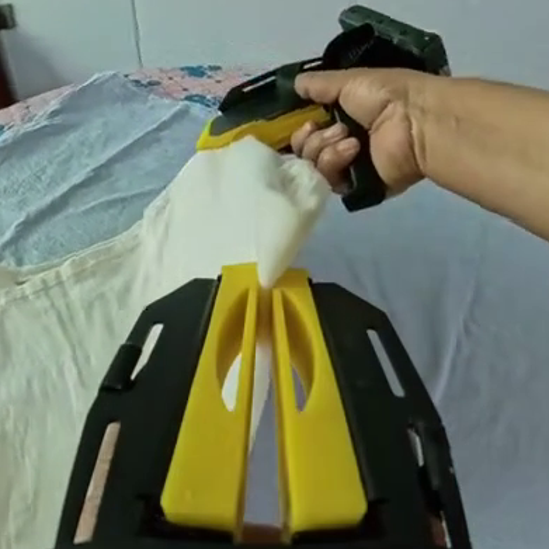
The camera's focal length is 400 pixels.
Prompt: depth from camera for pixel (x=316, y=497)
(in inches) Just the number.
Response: 2.5

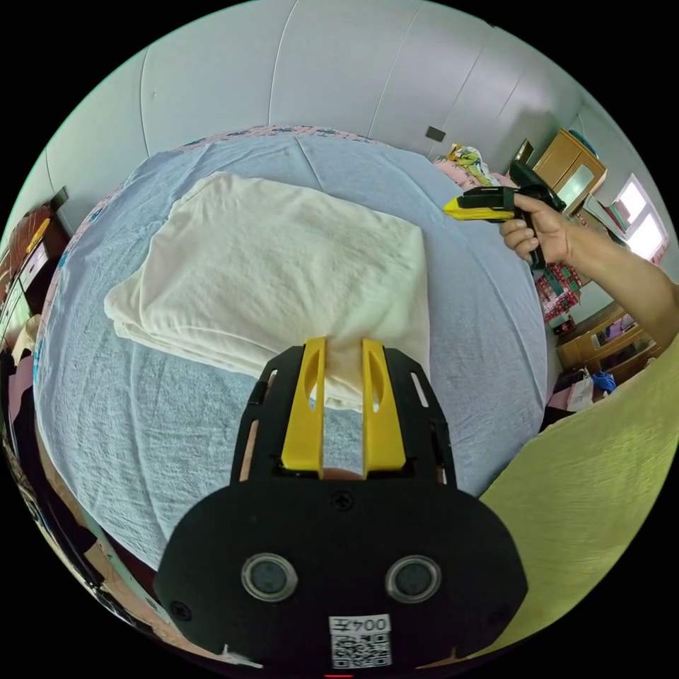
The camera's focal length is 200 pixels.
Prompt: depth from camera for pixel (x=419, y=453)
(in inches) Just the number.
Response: 2.5

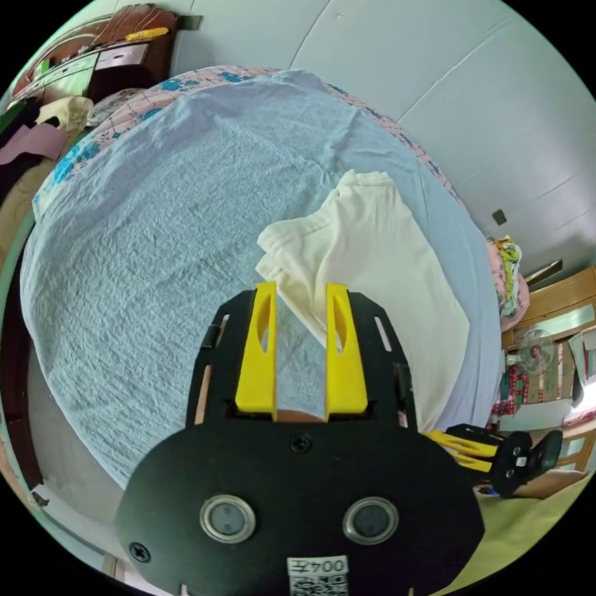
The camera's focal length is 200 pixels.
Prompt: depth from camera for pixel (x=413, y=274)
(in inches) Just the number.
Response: 13.0

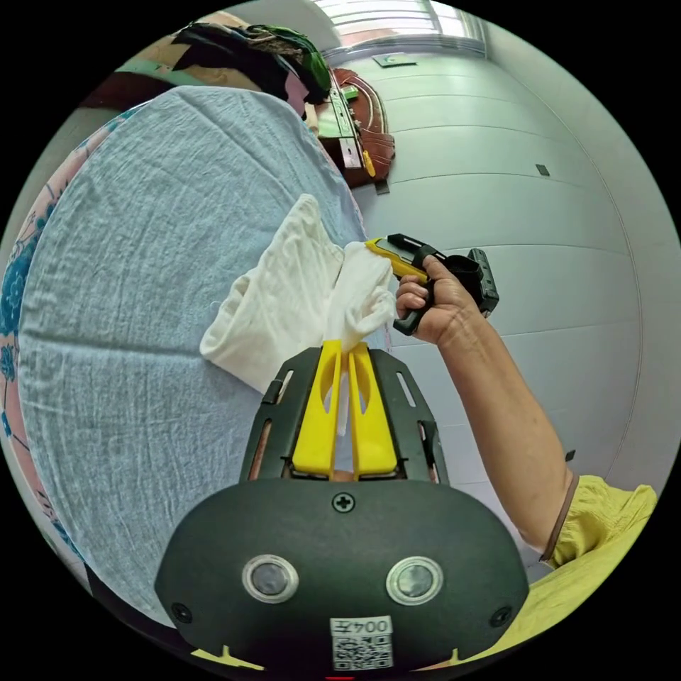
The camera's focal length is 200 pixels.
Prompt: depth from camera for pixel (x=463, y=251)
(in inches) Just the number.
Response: 48.7

